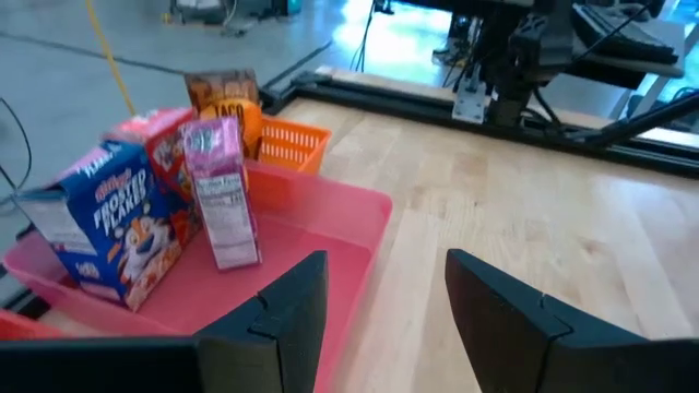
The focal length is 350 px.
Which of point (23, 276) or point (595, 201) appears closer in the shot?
point (23, 276)

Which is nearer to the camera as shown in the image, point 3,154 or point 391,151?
point 391,151

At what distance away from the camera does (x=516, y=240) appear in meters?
0.393

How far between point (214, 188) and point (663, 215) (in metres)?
0.533

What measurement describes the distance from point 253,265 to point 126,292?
106 millimetres

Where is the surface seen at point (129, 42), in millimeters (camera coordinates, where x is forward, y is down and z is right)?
(3304, -1493, -2106)

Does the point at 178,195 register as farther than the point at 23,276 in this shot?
Yes

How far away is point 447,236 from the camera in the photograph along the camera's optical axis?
0.392 m

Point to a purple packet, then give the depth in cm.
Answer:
(223, 197), 26.8 cm

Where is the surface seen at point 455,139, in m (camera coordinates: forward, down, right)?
(0.566, -0.098, 0.166)

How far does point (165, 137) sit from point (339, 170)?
22.8cm

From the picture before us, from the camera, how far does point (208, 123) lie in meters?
0.294

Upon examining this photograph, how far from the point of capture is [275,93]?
60.5 cm

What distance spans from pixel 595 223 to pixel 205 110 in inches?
18.95

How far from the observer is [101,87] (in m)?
2.520

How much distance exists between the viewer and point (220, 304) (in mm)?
305

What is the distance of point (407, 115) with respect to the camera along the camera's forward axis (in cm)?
60.2

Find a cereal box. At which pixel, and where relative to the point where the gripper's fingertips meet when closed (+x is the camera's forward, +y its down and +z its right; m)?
(110, 223), offset (0.139, -0.003, -0.182)

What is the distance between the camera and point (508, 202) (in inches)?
17.61
